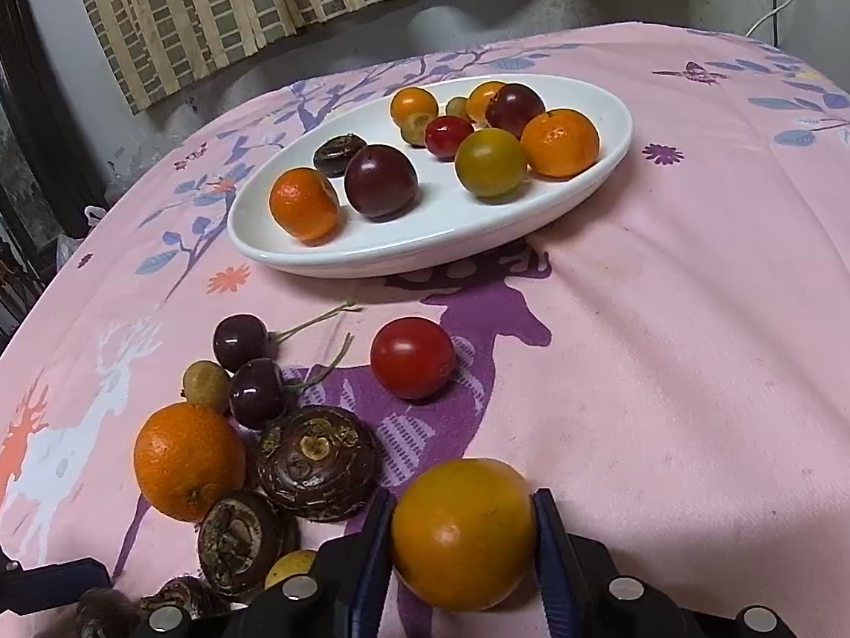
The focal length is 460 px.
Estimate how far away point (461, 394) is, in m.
0.169
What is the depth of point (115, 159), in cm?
111.1
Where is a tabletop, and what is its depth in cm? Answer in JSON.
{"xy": [723, 342], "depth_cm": 13.7}
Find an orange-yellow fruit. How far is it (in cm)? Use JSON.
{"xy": [462, 535], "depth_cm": 9.7}
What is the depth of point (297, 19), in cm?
66.5
